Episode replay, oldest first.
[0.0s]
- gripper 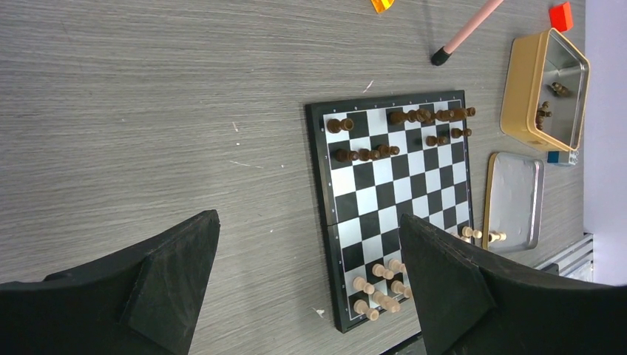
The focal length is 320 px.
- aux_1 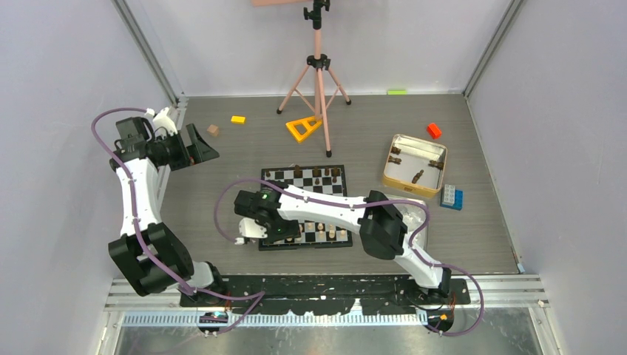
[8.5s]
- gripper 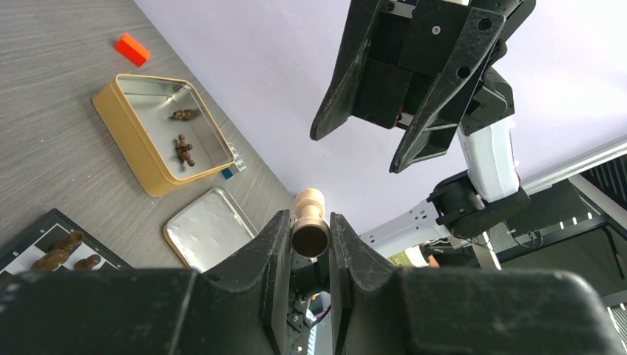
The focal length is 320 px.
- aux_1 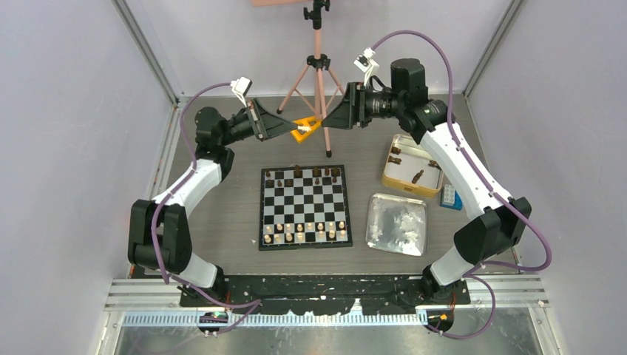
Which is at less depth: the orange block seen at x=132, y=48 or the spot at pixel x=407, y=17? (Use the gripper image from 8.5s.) spot at pixel x=407, y=17
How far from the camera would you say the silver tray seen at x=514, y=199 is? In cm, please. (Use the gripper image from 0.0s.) 61.2
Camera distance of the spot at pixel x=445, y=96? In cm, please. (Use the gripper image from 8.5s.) 20.8
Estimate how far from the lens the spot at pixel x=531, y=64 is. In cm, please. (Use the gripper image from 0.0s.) 54.9
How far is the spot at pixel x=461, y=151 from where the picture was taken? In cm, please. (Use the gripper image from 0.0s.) 49.8
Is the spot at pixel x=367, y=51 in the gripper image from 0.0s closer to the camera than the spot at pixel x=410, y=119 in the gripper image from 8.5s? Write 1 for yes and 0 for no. 0
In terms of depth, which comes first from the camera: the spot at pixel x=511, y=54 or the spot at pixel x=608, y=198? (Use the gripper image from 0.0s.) spot at pixel x=511, y=54
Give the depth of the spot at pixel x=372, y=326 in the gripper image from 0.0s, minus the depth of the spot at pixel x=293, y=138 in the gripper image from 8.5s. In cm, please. -40.8
